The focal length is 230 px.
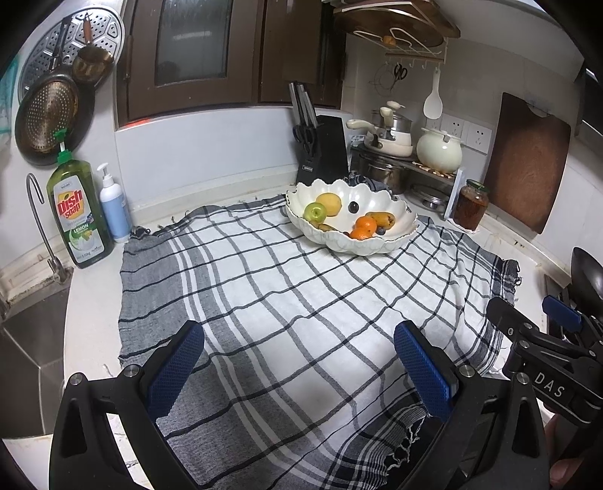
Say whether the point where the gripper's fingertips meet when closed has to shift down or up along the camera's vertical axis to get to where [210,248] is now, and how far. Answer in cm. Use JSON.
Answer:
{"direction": "up", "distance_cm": 5.0}

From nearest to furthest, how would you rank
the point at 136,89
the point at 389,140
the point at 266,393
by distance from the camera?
1. the point at 266,393
2. the point at 136,89
3. the point at 389,140

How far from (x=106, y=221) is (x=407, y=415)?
0.65 metres

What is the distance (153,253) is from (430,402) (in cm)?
48.4

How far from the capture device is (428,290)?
365mm

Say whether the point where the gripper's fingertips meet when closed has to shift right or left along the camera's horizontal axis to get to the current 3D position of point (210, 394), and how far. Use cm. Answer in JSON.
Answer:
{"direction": "left", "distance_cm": 9.7}

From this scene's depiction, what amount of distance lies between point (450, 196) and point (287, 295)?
557 millimetres

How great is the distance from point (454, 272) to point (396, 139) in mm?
472

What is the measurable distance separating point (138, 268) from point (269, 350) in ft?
0.97

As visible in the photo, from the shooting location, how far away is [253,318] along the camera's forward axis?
30.6 cm

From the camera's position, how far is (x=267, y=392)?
22.3cm

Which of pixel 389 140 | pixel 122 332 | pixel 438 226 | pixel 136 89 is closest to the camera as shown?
pixel 122 332

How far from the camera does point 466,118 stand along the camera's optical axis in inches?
20.87

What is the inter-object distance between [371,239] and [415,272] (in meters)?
0.13

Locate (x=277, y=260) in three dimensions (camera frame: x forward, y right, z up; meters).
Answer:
(0.412, -0.038, -0.008)

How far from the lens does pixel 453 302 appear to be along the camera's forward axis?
0.34 meters

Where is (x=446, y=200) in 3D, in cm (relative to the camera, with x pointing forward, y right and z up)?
(66.9, 51.0, 19.2)

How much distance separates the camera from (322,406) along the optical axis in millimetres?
212

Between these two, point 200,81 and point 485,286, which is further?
point 200,81

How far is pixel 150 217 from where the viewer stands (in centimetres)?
49.8

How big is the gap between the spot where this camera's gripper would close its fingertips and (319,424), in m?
0.16

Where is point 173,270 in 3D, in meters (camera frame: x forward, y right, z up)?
(0.370, -0.224, -0.026)

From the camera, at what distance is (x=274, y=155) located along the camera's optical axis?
0.66 metres

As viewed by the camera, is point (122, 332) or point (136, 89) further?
point (136, 89)

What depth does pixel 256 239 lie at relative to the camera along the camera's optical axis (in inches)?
18.11

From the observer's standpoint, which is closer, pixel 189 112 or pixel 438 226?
pixel 189 112

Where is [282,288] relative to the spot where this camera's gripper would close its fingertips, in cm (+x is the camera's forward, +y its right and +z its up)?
(22.5, -2.6, -1.6)
